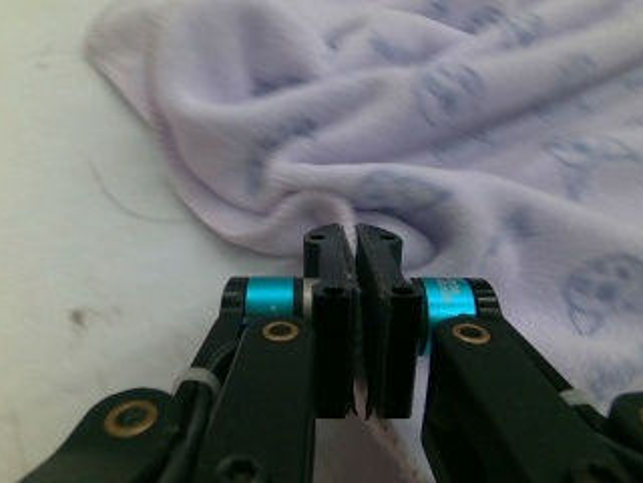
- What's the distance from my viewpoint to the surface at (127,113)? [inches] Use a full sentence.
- In camera coordinates, the surface at (127,113) has a depth of 6.1 in.
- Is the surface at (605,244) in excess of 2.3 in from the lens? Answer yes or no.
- yes
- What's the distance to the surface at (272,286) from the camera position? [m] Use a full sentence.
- Seen from the camera, the surface at (272,286) lies at a depth of 0.084 m.
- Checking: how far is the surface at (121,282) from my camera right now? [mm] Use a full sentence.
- Seen from the camera, the surface at (121,282) lies at a depth of 117 mm.
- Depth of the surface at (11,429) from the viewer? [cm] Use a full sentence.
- Looking through the camera, the surface at (11,429) is about 9.4 cm away.
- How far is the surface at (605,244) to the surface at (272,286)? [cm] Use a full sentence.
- Measured in 3D, the distance from the surface at (605,244) to the surface at (272,286) is 9.2 cm.
